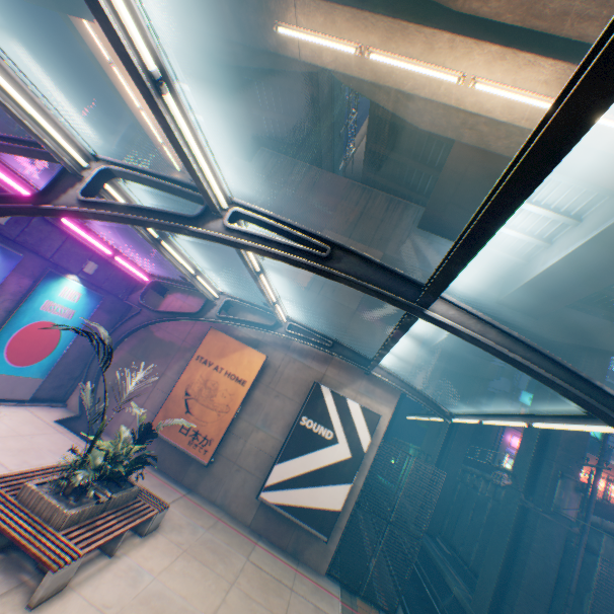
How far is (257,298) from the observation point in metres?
14.4

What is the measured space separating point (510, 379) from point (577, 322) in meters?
19.7

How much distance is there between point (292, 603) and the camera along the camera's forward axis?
28.9 ft

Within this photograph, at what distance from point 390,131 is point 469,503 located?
89.8ft

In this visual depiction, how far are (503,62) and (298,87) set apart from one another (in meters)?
8.73

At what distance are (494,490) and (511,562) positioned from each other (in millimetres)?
8947

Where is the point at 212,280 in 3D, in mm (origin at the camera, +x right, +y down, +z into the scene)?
(-4321, -1245, 14879)

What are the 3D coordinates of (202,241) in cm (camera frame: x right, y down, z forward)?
(-501, -315, 1555)

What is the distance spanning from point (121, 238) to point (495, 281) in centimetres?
1823

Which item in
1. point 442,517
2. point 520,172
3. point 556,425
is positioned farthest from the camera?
point 442,517

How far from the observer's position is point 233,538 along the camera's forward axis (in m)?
10.4

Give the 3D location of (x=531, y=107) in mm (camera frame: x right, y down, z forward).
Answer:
(4868, -4322, 6864)

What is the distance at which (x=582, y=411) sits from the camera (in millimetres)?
15877

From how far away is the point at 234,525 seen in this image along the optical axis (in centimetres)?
1129

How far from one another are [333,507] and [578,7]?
1379cm

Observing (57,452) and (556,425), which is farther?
(57,452)

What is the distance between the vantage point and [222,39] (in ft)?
32.7

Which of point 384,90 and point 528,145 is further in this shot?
point 384,90

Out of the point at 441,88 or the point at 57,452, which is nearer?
the point at 441,88

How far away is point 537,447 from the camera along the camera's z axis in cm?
1625

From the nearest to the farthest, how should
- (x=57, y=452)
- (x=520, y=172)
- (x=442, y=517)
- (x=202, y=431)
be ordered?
(x=520, y=172) < (x=57, y=452) < (x=202, y=431) < (x=442, y=517)

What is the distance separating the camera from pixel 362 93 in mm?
9852

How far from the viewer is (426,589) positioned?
17576 mm
